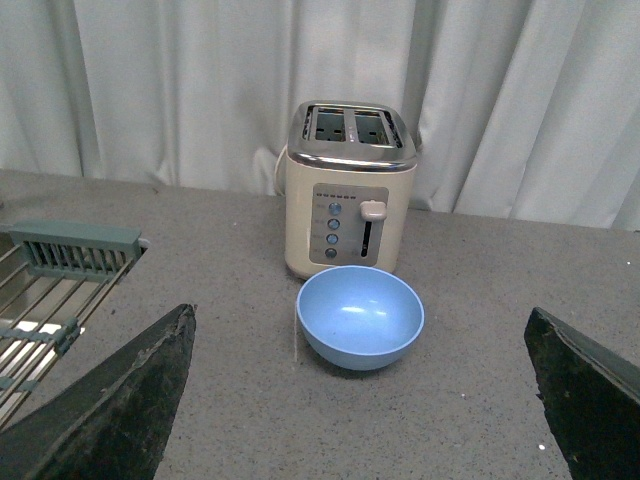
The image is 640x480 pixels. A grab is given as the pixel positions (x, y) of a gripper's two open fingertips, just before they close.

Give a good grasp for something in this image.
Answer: [[364, 327], [425, 325]]

